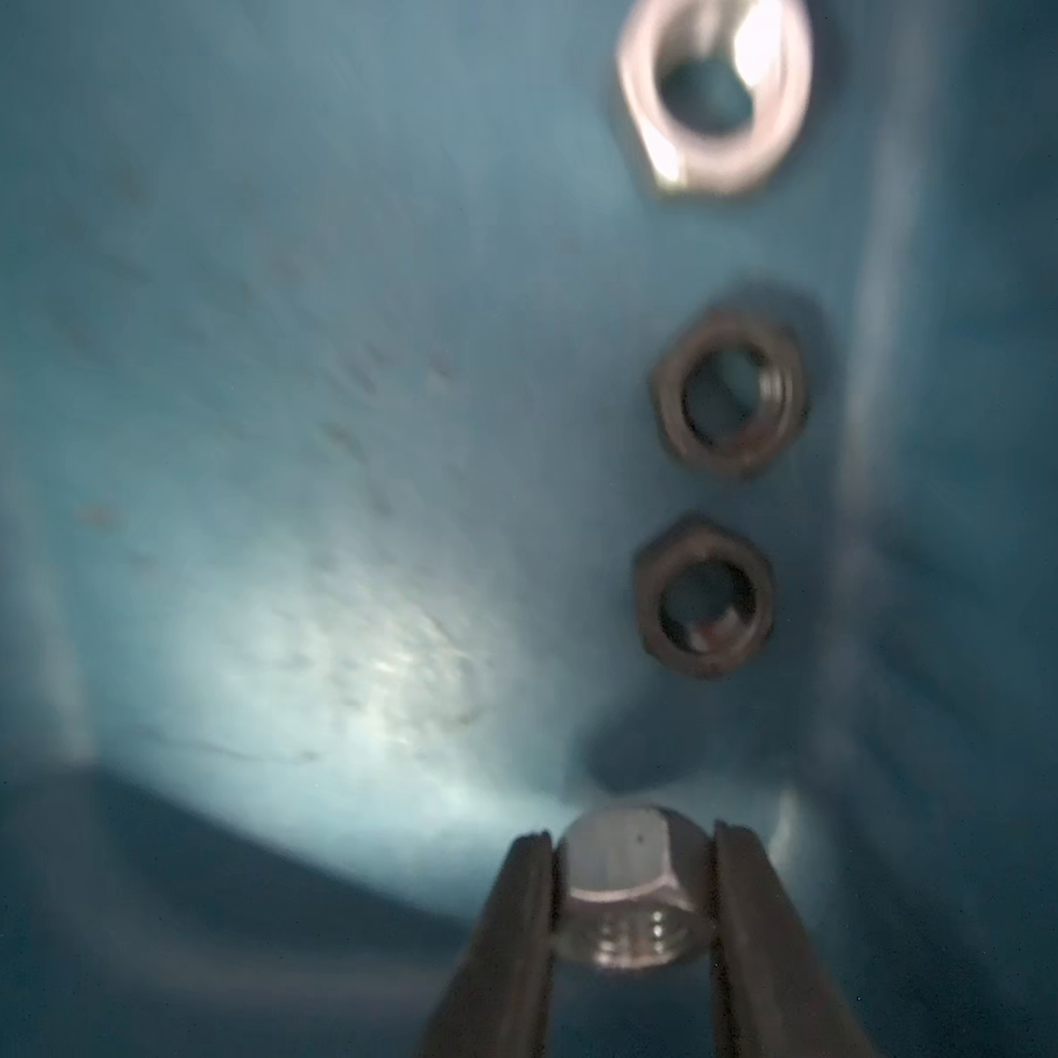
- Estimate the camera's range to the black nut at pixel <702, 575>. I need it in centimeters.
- 10.1 centimeters
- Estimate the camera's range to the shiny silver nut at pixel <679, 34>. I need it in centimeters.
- 8.0 centimeters
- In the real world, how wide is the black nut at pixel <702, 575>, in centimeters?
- 2.2 centimeters
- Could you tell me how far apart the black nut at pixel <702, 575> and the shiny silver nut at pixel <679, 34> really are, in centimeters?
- 7.3 centimeters
